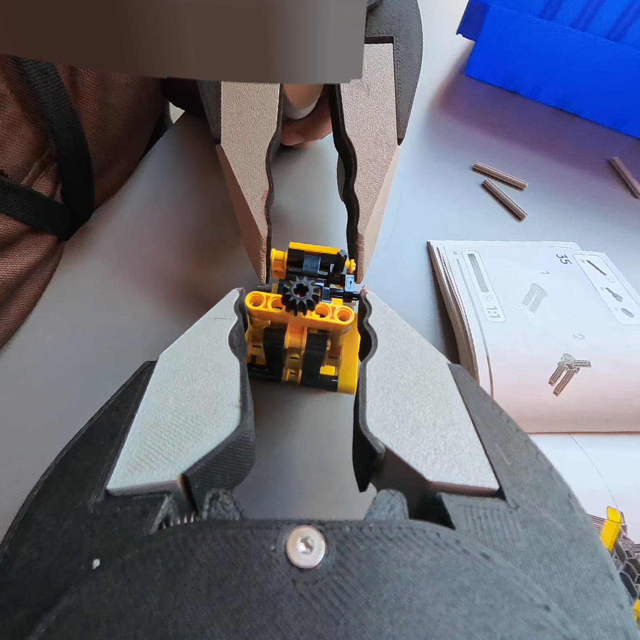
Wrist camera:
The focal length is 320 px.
A straight line from the surface at (455, 70) to the surface at (610, 14) would be 10.5 cm long.
The scene depth at the surface at (576, 312) is 17.9 cm.
The camera is separated from the surface at (194, 289) by 18.5 cm.
